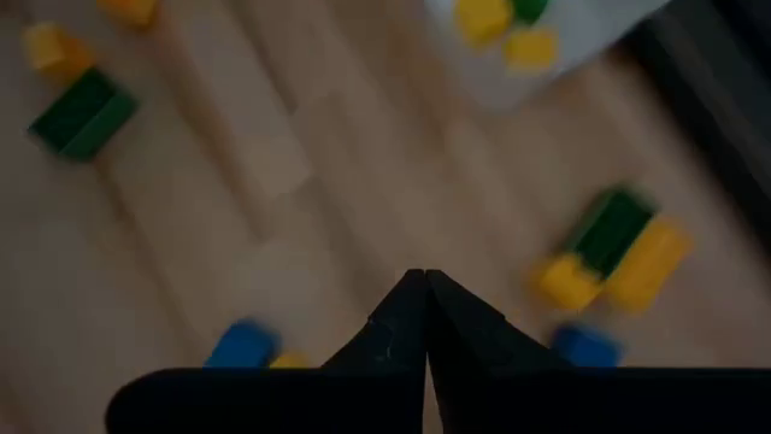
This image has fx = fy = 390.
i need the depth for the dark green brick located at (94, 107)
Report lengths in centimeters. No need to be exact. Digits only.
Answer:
28
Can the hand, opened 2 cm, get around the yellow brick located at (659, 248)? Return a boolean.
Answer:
False
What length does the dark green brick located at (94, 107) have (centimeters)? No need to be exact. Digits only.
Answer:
6
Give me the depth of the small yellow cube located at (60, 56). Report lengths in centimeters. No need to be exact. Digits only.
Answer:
28
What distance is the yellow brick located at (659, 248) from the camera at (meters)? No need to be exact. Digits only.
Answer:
0.26
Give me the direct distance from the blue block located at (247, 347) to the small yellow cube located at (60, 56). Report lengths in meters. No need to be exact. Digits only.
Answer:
0.25
